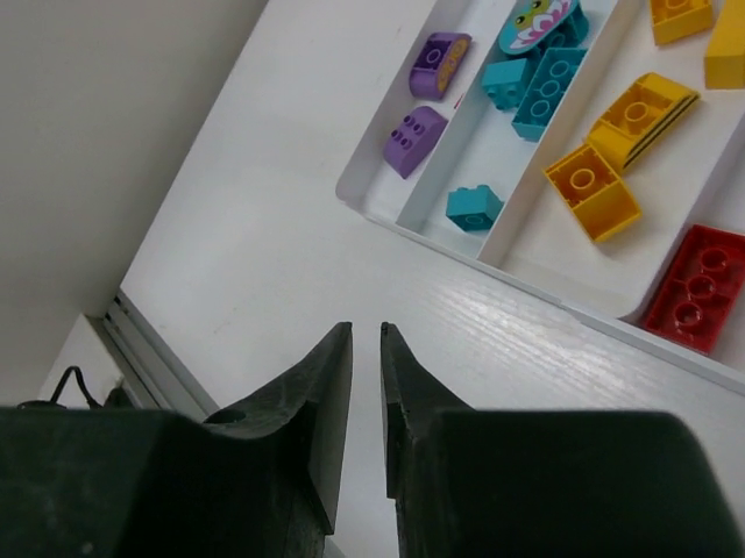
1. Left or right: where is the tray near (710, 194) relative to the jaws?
right
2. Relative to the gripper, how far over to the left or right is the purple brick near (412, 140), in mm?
right 29 mm
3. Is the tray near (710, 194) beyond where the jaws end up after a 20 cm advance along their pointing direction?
no
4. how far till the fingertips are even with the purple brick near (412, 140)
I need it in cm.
approximately 25.7 cm
